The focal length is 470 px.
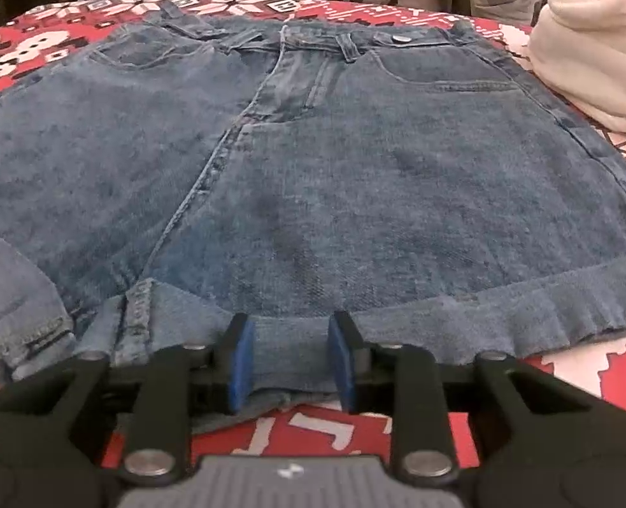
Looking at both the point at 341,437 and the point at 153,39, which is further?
the point at 153,39

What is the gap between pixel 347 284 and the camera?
0.20 m

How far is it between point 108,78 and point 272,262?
0.23 meters

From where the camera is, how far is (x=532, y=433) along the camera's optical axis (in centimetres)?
6.1

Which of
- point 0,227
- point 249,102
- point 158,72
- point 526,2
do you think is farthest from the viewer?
point 526,2

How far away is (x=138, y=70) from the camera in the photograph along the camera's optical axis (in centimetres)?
33.0

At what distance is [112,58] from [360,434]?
0.35 metres

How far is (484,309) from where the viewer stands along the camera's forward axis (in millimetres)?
180

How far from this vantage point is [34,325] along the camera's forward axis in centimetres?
16.3

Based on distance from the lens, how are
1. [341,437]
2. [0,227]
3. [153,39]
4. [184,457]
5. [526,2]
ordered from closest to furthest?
[184,457]
[341,437]
[0,227]
[153,39]
[526,2]

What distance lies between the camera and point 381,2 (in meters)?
1.09

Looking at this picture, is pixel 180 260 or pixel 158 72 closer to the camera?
pixel 180 260

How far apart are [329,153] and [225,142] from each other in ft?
0.20

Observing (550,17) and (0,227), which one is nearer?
(0,227)

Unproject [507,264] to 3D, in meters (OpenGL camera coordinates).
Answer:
(0.087, -0.006, -0.200)

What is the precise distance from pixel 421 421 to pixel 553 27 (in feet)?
1.20

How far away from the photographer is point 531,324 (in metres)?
0.17

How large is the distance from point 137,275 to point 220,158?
88 mm

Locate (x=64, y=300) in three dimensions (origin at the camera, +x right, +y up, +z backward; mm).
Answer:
(-105, -22, -182)

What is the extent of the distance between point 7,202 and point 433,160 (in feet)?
0.80

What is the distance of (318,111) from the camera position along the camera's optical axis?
0.929ft

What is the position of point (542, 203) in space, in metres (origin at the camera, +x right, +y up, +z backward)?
(0.120, 0.024, -0.226)

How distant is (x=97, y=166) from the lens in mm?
250
